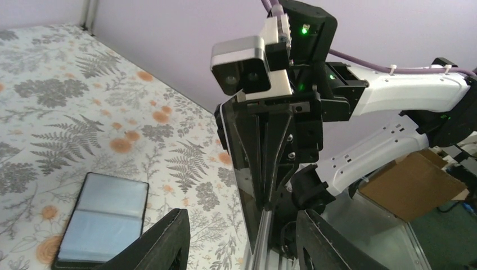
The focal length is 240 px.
> State whether the card holder at (104,224) appears left or right of the gripper.
(A) left (B) right
(A)
> Vertical misalignment, gripper frame, to the card holder at (104,224): how much and which way?
(A) up 200 mm (B) down 200 mm
(B)
> i need the depth for the card holder at (104,224)
(A) 357 mm (B) 721 mm (C) 2945 mm (D) 1457 mm
(A)
